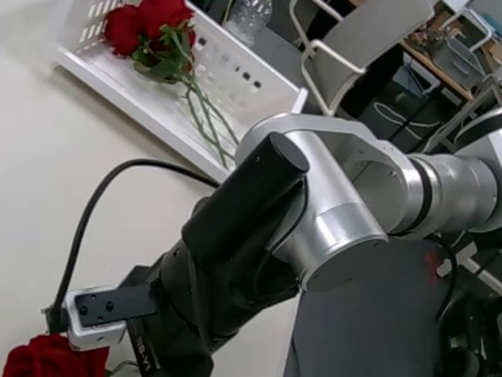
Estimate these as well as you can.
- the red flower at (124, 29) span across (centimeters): 6.1
